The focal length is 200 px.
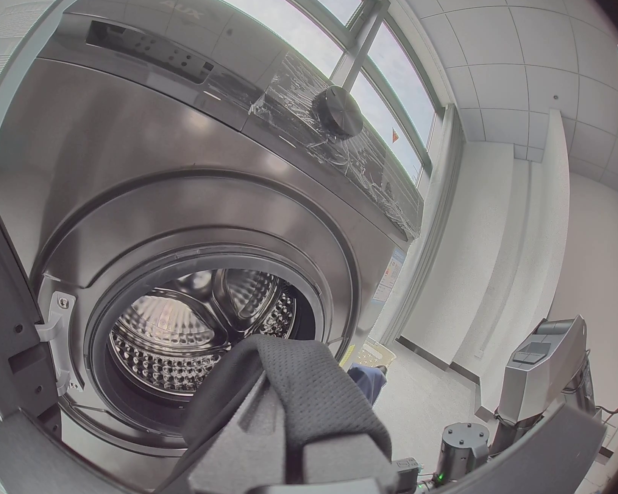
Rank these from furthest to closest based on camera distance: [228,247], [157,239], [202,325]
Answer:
[202,325]
[228,247]
[157,239]

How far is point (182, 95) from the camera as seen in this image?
0.107m

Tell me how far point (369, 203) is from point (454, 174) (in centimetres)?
248.0

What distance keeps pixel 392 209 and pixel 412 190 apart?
0.300 feet

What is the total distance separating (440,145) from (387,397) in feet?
7.772

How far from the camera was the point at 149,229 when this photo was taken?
12.9 cm

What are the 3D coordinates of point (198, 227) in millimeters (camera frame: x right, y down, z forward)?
(-95, -18, 155)

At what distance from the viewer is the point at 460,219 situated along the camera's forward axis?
2004 mm

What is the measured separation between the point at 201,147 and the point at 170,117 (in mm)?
34

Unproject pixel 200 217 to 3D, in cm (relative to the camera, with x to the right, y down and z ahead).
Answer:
(-9.3, -2.6, 15.3)

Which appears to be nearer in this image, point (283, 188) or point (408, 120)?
point (283, 188)

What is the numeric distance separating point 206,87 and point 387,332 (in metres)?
2.144

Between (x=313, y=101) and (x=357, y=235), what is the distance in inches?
6.82

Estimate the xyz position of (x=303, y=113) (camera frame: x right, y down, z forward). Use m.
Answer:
(-0.003, -0.126, 0.165)

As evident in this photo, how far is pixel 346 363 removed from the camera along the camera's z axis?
369 millimetres

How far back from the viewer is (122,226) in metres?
0.114

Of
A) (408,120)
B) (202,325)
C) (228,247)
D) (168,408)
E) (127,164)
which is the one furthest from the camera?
(408,120)

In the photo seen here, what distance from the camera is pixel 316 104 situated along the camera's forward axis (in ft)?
0.569

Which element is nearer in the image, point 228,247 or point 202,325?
point 228,247

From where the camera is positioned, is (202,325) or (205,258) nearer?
(205,258)

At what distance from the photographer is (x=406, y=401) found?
98.7 cm

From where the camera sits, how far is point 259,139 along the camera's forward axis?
0.154 m

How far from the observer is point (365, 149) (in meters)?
0.233
